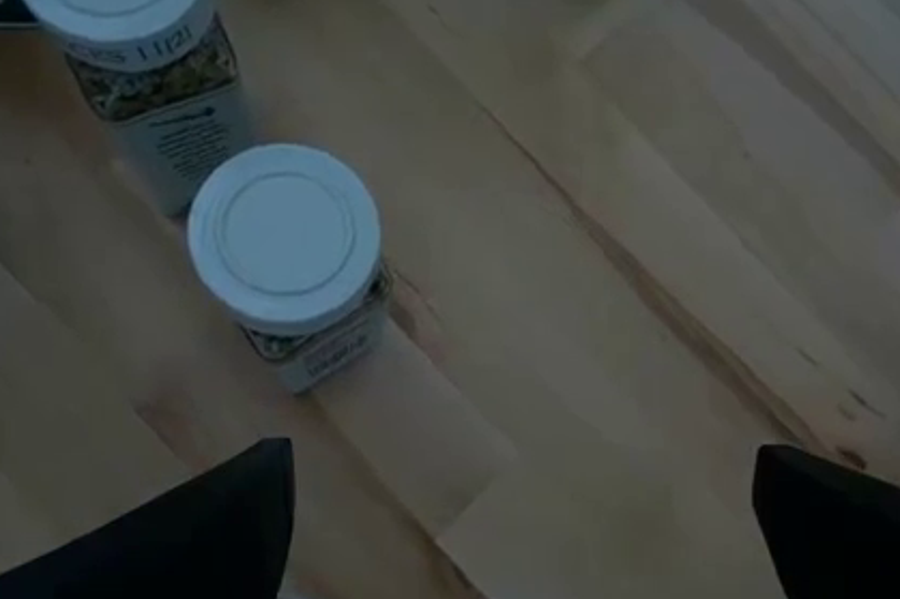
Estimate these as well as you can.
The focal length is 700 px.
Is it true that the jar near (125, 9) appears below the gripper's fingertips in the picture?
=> No.
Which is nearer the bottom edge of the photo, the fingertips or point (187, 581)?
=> Point (187, 581).
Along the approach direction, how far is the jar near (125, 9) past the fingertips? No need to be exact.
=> 9 cm.
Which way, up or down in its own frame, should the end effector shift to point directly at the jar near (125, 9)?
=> Up.
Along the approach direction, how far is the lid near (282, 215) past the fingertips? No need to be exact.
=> 7 cm.
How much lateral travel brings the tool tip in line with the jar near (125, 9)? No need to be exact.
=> Left 9 cm.
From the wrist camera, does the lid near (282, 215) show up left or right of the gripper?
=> Left.
